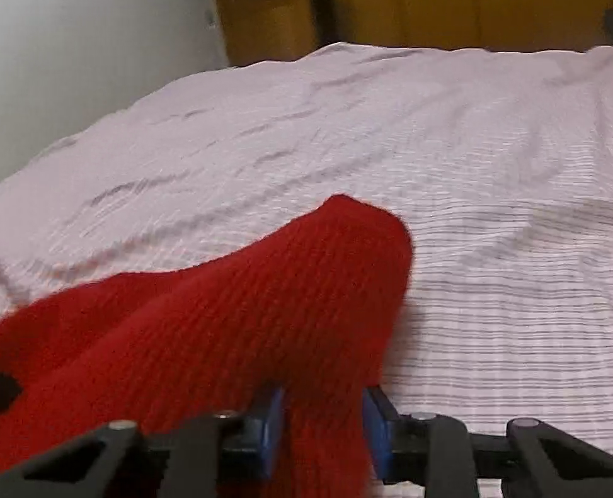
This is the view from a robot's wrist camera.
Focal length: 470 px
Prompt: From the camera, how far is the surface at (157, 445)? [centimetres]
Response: Around 8.4 centimetres.

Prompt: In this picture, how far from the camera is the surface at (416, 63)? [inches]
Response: Around 41.6 inches.

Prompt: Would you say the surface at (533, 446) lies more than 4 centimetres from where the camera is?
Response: Yes.

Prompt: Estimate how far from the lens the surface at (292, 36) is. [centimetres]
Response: Around 293.6 centimetres.

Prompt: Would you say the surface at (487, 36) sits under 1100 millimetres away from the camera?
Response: No.

